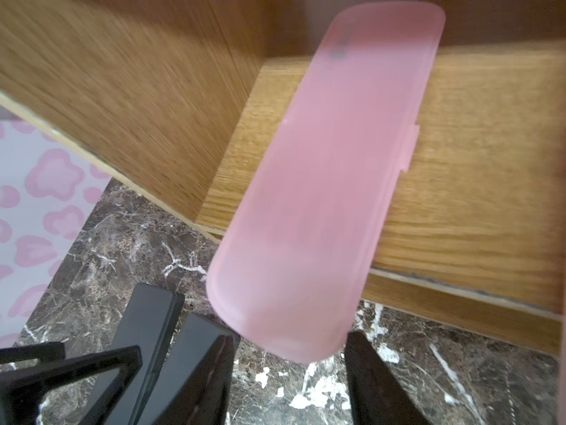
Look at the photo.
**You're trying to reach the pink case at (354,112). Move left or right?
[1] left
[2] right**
2

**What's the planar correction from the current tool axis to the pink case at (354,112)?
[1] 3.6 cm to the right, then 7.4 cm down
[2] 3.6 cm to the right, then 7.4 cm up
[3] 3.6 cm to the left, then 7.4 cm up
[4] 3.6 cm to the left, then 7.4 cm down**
2

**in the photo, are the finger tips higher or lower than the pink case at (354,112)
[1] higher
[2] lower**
2

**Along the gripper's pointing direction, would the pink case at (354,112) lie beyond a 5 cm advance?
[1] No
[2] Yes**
2

